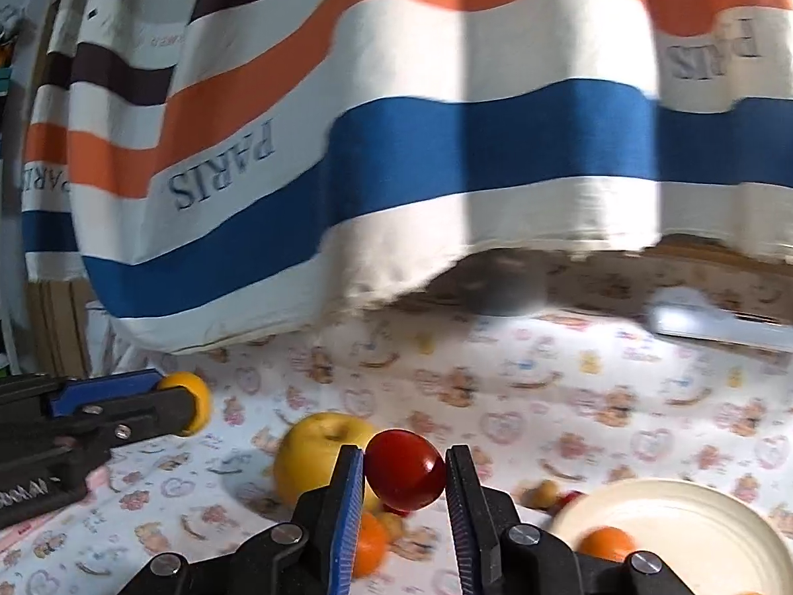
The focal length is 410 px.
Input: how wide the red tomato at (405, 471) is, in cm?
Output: 2.3 cm
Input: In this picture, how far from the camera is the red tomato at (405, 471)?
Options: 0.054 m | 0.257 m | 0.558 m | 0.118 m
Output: 0.118 m
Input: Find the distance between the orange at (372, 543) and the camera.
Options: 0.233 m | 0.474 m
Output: 0.233 m
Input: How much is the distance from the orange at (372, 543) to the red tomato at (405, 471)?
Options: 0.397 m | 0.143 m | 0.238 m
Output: 0.143 m
